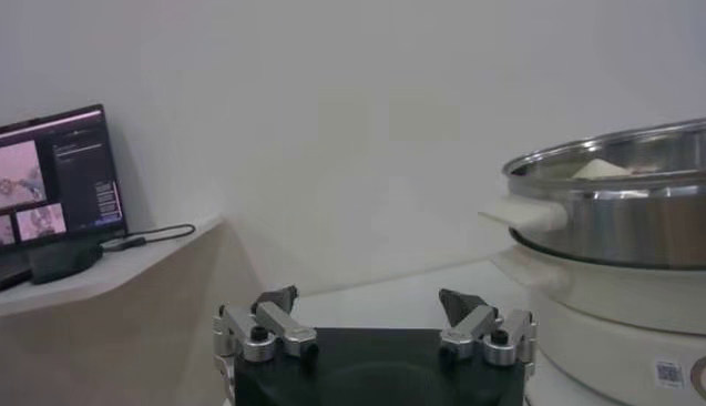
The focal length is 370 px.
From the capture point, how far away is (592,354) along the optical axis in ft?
1.050

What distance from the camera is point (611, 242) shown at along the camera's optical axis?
0.284m

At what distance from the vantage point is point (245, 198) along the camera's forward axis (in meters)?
0.725

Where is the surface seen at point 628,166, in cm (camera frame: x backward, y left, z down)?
(-46.9, -35.7, -4.7)

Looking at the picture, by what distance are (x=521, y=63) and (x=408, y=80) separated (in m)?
0.210

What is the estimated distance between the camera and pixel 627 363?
302 millimetres

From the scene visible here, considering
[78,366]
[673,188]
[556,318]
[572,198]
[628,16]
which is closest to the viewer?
[673,188]

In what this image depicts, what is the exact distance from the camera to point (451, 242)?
730 mm

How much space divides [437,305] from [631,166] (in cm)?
33.2

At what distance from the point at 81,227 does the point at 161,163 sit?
0.633 feet

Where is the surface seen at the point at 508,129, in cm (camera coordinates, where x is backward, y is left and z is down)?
(-69.5, -29.5, -14.0)

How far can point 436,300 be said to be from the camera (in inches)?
24.07

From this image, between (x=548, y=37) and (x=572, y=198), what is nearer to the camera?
(x=572, y=198)

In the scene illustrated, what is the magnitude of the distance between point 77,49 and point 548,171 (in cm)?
85.0

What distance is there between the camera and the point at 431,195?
2.351 feet

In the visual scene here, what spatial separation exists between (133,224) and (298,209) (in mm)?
341

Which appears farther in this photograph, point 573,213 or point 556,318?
point 556,318

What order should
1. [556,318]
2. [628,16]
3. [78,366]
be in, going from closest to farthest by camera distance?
[556,318] → [628,16] → [78,366]

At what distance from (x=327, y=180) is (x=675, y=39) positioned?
0.670 m

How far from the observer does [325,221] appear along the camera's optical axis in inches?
28.62

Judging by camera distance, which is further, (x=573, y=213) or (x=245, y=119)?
(x=245, y=119)

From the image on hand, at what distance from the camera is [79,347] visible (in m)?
0.775

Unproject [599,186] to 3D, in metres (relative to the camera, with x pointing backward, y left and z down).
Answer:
(-0.281, -0.191, -0.012)
